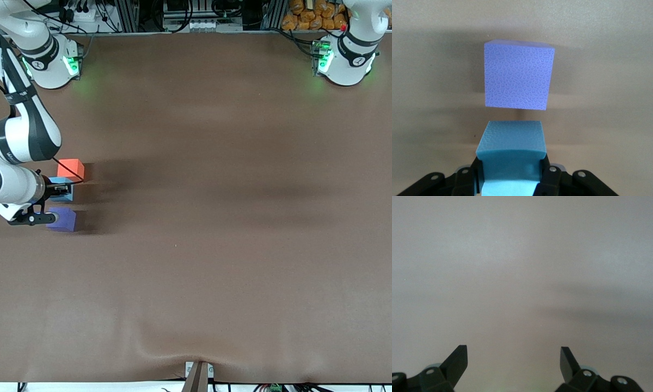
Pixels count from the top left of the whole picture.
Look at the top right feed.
Estimate the distance that separates the spot at <460, 70> and the blue block seen at <511, 152>.
(1) 126 mm (2) 568 mm (3) 267 mm
(1) 126 mm

depth from camera for the blue block seen at <511, 152>
(1) 81 mm (2) 131 mm
(2) 131 mm

Which is the more distant of the spot at <415, 155> and the spot at <606, 57>?
(1) the spot at <606, 57> (2) the spot at <415, 155>
(2) the spot at <415, 155>

What's the camera's distance to the spot at <513, 106>?
(1) 152 mm (2) 78 mm (3) 298 mm (4) 585 mm
(1) 152 mm

How much distance separates the camera from the spot at <588, 167>?
(1) 386 mm (2) 184 mm (3) 267 mm
(3) 267 mm

The spot at <633, 62> — depth?
(1) 131 mm (2) 89 mm (3) 283 mm (4) 193 mm
(4) 193 mm

how far away is the spot at <478, 114> from the camera in this shot
(1) 335 mm (2) 225 mm
(2) 225 mm

